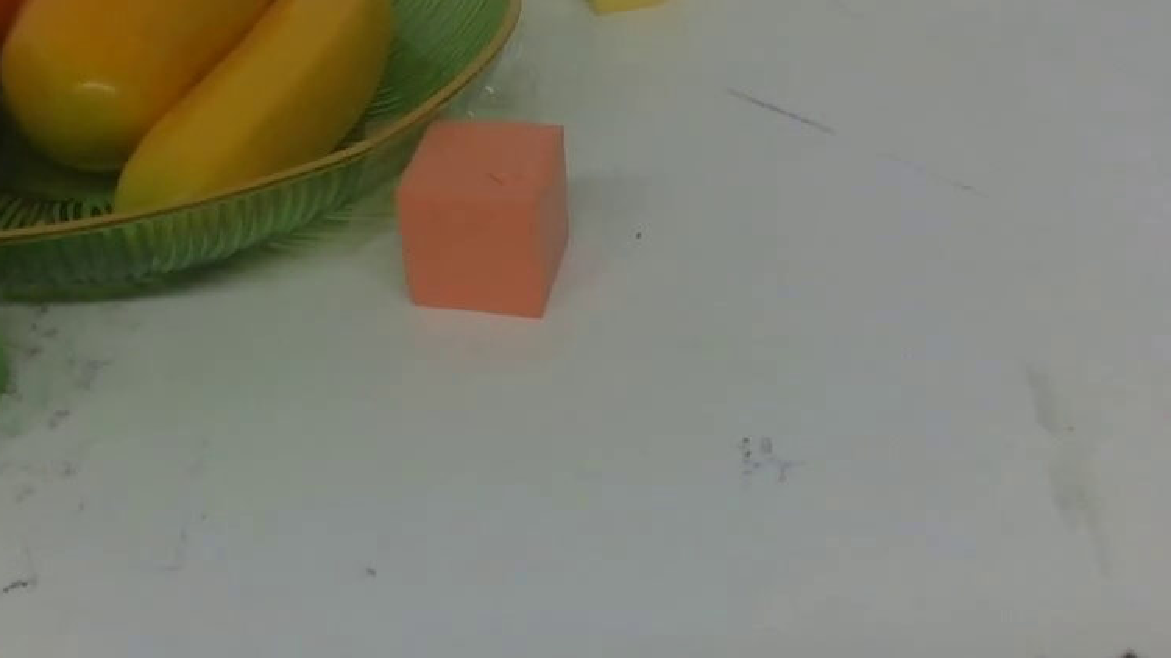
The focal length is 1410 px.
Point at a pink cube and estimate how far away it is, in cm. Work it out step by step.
Position in the image: (484, 222)
Endpoints: (482, 120), (482, 311)
Size in the image = 311 - 120 = 191 px
Actual size ≈ 4.8 cm
Depth = focal length · actual size / size in the image = 1410 · 4.8 / 191 = 35.4 cm
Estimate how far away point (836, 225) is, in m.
0.38
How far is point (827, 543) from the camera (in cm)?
29.4
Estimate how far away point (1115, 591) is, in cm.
28.1
